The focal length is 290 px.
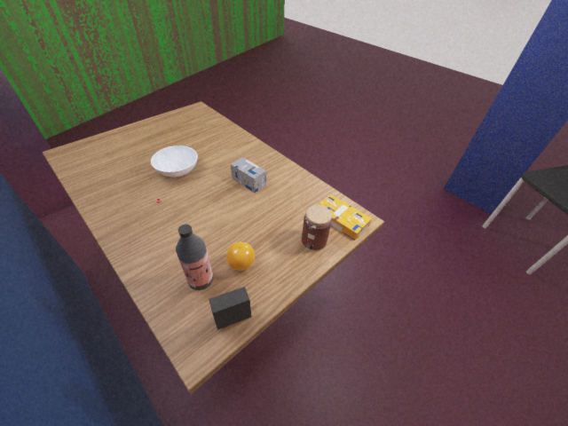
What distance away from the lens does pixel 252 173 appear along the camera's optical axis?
103.5 cm

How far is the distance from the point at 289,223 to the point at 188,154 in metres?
0.525

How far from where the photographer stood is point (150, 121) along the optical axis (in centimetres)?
139.9

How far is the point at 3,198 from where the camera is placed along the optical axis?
942 mm

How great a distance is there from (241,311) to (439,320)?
50.62 inches

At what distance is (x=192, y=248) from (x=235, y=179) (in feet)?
1.575

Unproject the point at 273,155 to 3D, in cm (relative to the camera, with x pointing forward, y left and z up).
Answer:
(123.8, 4.4, 24.5)

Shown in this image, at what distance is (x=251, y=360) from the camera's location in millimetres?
1353

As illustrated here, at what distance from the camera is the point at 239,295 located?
680 millimetres

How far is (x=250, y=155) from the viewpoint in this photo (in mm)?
1232

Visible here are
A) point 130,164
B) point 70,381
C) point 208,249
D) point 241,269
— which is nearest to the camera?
point 70,381

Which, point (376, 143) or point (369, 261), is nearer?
point (369, 261)

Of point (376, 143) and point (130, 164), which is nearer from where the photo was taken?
point (130, 164)

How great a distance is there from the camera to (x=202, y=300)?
766 millimetres

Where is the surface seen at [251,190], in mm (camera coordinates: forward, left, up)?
(1069, 120, 84)

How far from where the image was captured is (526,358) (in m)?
1.407

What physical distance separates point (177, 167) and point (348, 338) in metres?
1.139
